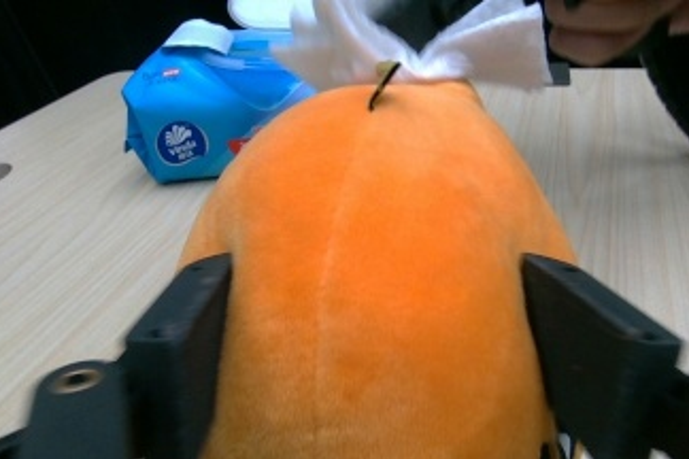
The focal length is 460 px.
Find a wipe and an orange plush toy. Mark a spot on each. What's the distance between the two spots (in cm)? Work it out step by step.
Wipe: pixel (488, 47), depth ≈ 13.4 cm
Orange plush toy: pixel (377, 213), depth ≈ 8.1 cm
Difference in the image plane ≈ 6.5 cm
Depth difference = 13.4 − 8.1 = 5.3 cm
Total distance = √(difference in the image plane² + depth difference²) = √(6.5² + 5.3²) = 8.4 cm
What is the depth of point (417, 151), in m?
0.09
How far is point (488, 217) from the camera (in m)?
0.09
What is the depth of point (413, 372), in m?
0.07
